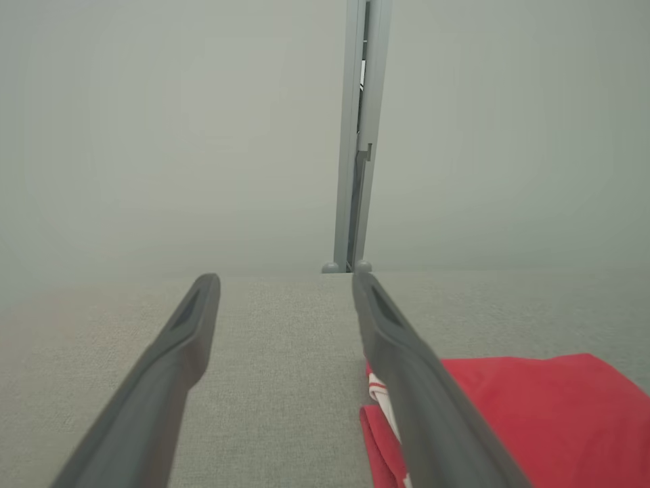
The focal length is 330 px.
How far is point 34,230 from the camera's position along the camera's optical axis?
65.8cm

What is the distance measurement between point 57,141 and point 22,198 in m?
0.158

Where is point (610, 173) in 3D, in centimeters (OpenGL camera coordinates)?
(60.0, 15.0, -74.0)

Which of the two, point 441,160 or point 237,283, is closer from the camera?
point 237,283

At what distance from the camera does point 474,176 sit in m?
0.721

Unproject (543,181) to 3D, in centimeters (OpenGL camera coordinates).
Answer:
(45.8, 13.1, -73.9)

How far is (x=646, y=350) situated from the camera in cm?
34.2

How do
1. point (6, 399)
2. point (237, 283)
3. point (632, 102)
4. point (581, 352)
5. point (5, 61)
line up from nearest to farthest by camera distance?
point (6, 399), point (581, 352), point (237, 283), point (5, 61), point (632, 102)

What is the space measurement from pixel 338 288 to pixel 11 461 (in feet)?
1.124

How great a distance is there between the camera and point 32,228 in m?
0.655

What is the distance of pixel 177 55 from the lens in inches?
21.67

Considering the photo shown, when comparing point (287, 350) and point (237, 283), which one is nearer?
point (287, 350)

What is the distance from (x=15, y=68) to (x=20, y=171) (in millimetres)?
199

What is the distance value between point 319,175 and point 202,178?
0.773ft

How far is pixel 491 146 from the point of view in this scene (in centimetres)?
69.6

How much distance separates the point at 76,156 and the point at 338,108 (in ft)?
1.710

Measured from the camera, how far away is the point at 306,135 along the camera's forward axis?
63.9 cm

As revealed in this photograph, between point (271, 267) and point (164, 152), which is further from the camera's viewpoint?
point (271, 267)

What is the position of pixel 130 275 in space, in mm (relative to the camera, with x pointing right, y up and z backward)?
(-445, -73, -725)

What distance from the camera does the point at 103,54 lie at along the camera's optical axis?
1.747 ft

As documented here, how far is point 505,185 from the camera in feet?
2.411

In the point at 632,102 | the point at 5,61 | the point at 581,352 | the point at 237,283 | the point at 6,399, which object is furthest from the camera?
the point at 632,102

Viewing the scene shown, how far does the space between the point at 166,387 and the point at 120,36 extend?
0.683 m
